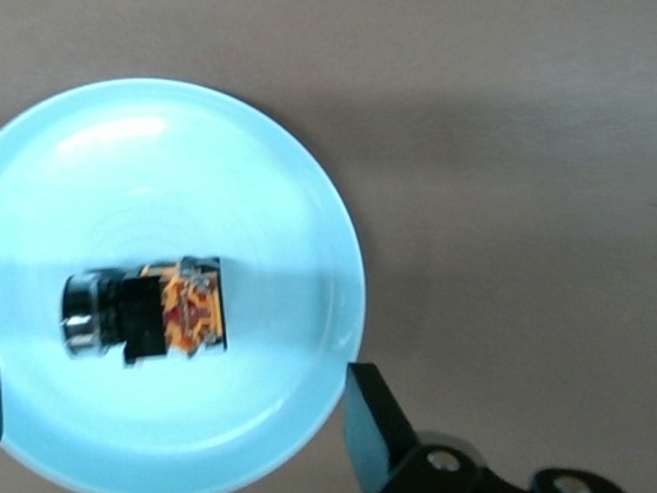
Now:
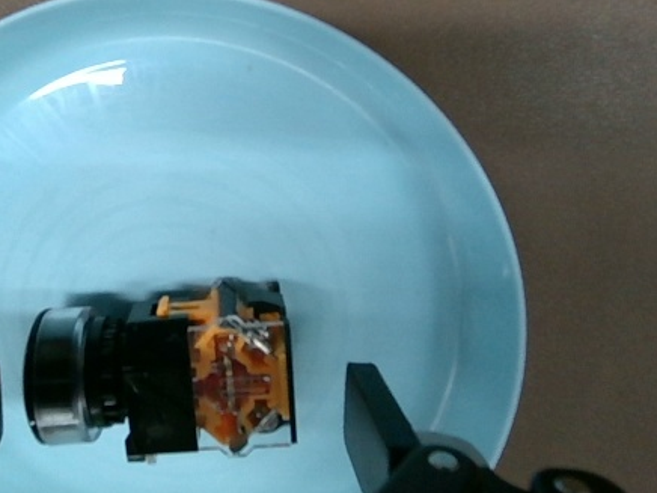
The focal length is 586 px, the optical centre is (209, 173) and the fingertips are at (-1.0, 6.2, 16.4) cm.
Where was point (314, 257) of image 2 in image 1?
[241, 242]
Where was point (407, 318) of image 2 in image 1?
[300, 278]
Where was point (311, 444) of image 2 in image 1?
[237, 351]
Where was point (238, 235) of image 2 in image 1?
[194, 229]
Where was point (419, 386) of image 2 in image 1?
[309, 320]
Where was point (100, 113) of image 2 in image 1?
[107, 153]
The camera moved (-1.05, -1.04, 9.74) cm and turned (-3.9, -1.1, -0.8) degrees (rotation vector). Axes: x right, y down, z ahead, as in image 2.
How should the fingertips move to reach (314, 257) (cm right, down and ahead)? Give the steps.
Same point in image 1: (241, 242)
Lens distortion: small
Corrected for the turn = (241, 242) rotated by (3.9, 1.1, 0.8) degrees = (251, 202)
Disparity in x = 251 - 314 = -63 px
Pixels from centre = 251 - 209 = 42 px
Depth = (focal length * move right - pixels from centre * move ahead) / disparity = (586 * (-1.05) - 42 * 9.74) / (-63) = (-615.3 - 409.08) / (-63) = -1024.38 / (-63) = 16.3 cm
Right of the camera = (x - centre x) * depth / focal length = (314 - 209) * 16.3 / 586 = 2.9 cm
Down from the camera = (y - centre y) * depth / focal length = (257 - 173) * 16.3 / 586 = 2.3 cm
Offset = (right, down, depth) - fingertips = (2.9, 2.3, 16.3) - (-1.0, 6.2, 16.4) = (3.9, -3.9, -0.1) cm
If I closed now, would that point be between the fingertips? no
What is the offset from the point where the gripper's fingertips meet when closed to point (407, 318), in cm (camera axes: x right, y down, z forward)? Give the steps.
Same point in image 1: (300, 278)
Lens distortion: small
Corrected for the turn = (300, 278) rotated by (3.9, 1.1, 0.8) degrees = (309, 239)
Disparity in x = 309 - 407 = -98 px
Pixels from centre = 309 - 209 = 100 px
Depth = (focal length * move right - pixels from centre * move ahead) / disparity = (586 * (-1.05) - 100 * 9.74) / (-98) = (-615.3 - 974) / (-98) = -1589.3 / (-98) = 16.2 cm
Right of the camera = (x - centre x) * depth / focal length = (407 - 209) * 16.2 / 586 = 5.5 cm
Down from the camera = (y - centre y) * depth / focal length = (318 - 173) * 16.2 / 586 = 4.0 cm
Offset = (right, down, depth) - fingertips = (5.5, 4.0, 16.2) - (-1.0, 6.2, 16.4) = (6.5, -2.2, -0.2) cm
If I closed now, would that point be between the fingertips? no
